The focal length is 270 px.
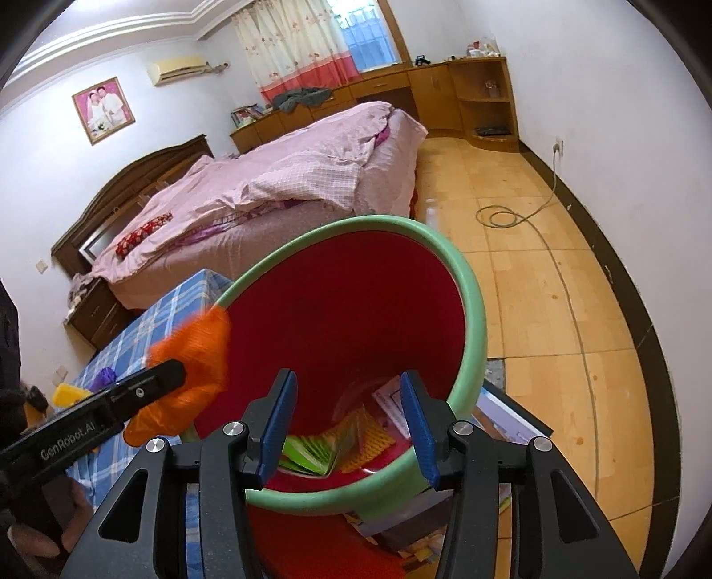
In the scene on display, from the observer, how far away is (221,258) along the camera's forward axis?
34.15 inches

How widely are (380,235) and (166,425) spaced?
0.22 meters

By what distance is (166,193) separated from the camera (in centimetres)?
181.7

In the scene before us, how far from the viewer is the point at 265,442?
0.07 m

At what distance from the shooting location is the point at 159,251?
3.331 feet

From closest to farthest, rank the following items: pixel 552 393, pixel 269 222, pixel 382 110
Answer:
pixel 552 393
pixel 269 222
pixel 382 110

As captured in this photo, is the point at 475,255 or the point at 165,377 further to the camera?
the point at 475,255

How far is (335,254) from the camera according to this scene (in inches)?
10.61

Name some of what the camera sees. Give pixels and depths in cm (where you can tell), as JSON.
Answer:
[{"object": "bin", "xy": [471, 290], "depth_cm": 15.1}, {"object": "cable", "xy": [511, 218]}]

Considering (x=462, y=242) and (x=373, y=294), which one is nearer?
(x=373, y=294)

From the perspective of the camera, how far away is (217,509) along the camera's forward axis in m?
0.04

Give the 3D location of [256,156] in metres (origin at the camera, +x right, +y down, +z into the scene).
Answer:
(-0.625, -0.988, 1.571)

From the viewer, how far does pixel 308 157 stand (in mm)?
710

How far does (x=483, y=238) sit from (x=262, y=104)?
3335 mm

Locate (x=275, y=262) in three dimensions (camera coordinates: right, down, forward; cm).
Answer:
(-7.6, -4.3, 27.2)

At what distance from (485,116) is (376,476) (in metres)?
2.60

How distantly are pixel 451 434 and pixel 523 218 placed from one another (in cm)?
135.2

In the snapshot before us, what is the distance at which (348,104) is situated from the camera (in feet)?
7.59
